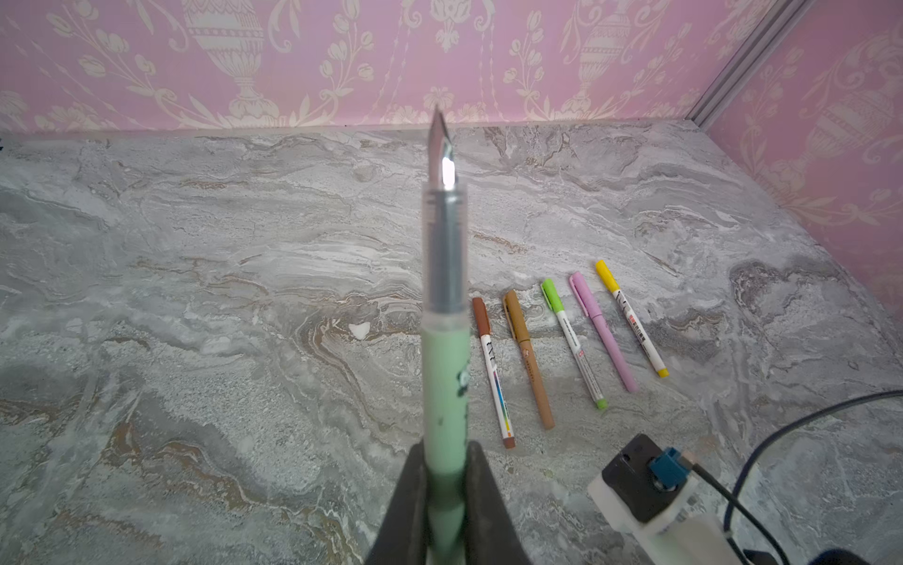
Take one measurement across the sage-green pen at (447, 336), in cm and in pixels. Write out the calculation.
Actual span ≈ 1.1 cm
Opposite edges: (421, 336), (470, 336)
Span in the image = 470 − 421 = 49 px
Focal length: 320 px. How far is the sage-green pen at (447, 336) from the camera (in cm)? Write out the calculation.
Depth = focal length × actual span ÷ span in the image = 320 × 1.1 ÷ 49 = 7.2 cm
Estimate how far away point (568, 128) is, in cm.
58.7
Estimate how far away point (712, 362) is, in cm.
36.4
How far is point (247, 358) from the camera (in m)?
0.29
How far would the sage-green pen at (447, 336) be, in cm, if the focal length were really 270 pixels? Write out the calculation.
Depth = focal length × actual span ÷ span in the image = 270 × 1.1 ÷ 49 = 6.1 cm
